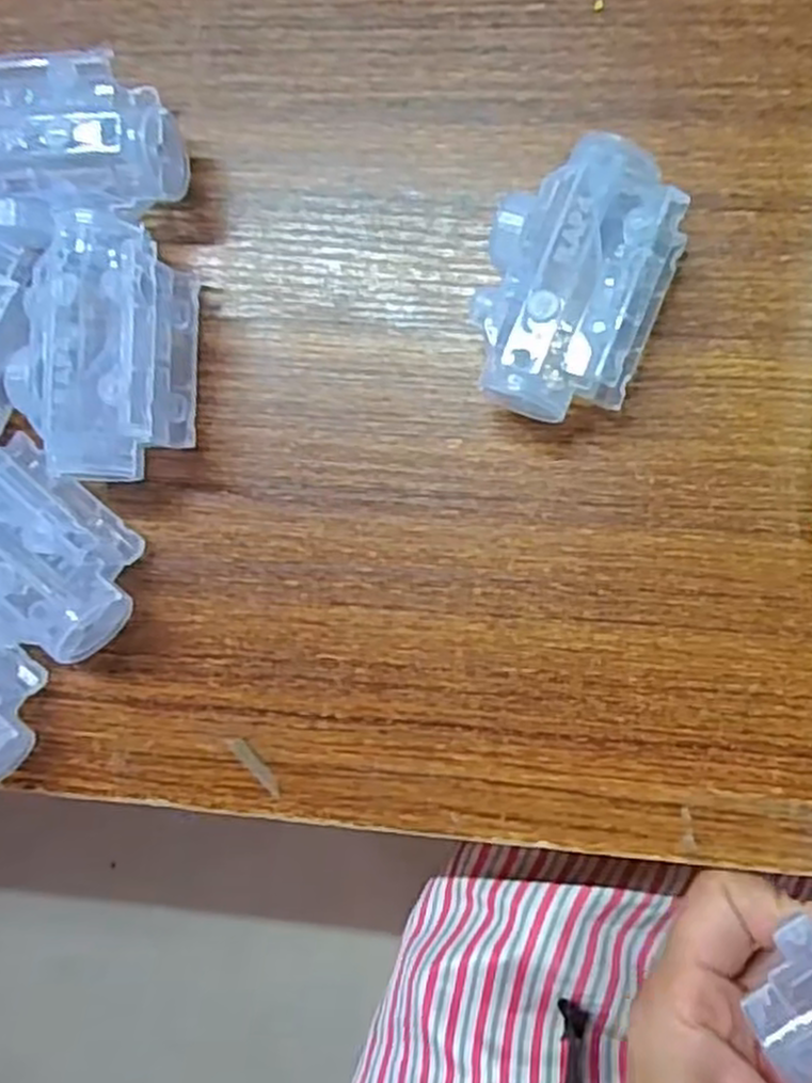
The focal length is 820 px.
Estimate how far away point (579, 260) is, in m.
0.20
